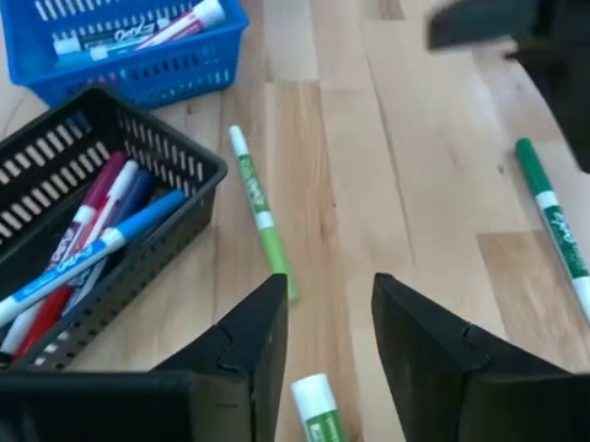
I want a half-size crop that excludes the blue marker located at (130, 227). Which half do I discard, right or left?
left

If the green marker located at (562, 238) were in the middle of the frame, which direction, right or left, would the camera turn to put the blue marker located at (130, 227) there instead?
left

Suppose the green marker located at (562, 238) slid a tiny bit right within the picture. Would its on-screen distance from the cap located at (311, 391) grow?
yes

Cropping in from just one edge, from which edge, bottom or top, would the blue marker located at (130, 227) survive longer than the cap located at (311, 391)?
bottom

